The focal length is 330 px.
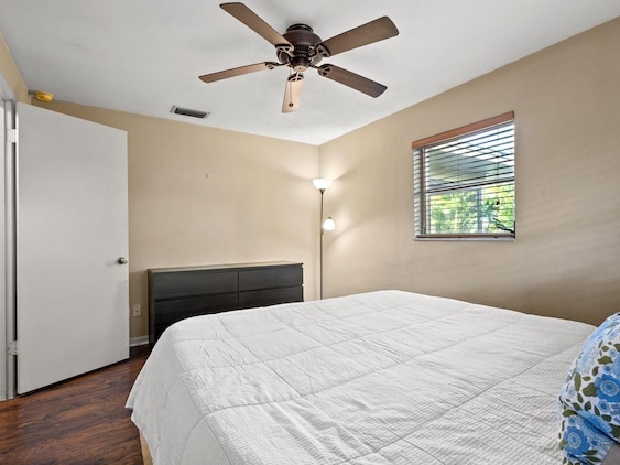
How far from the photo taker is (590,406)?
66 cm

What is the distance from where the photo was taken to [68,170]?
2647 mm

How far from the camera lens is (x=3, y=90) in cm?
219

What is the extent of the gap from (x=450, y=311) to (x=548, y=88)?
5.52ft

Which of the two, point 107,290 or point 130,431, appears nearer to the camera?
point 130,431

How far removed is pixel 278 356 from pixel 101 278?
7.33 ft

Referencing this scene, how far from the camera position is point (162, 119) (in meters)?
3.55

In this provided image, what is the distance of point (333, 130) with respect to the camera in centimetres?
400

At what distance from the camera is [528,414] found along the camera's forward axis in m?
0.90

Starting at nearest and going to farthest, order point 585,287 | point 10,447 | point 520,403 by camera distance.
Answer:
point 520,403 < point 10,447 < point 585,287

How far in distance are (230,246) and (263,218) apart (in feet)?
1.81

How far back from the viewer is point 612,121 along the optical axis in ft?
6.60

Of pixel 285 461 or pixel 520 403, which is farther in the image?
pixel 520 403

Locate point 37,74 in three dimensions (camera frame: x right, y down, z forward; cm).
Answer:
(-212, -123, 256)

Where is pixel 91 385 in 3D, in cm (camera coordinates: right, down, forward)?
(-166, 116, 250)

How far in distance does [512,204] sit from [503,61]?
1062 millimetres

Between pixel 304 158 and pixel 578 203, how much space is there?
3130 mm

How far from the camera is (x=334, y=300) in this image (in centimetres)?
232

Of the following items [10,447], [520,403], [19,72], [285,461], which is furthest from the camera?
[19,72]

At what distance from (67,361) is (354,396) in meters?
2.63

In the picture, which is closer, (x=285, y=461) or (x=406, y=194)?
(x=285, y=461)

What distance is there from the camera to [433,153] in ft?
10.3

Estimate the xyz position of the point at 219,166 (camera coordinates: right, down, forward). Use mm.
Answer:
(-1069, -776, 3902)
